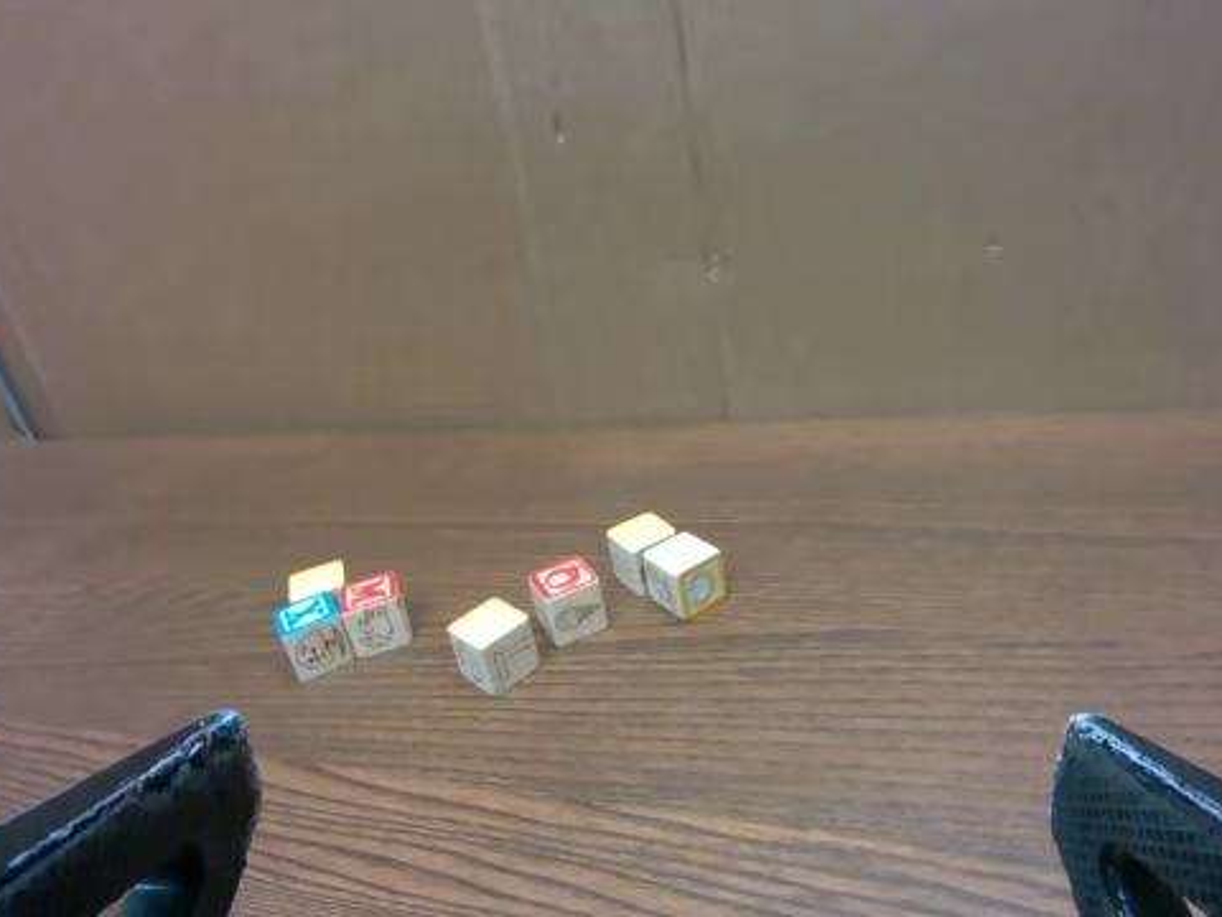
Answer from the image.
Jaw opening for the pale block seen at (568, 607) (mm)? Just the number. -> 33
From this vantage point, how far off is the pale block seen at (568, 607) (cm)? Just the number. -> 42
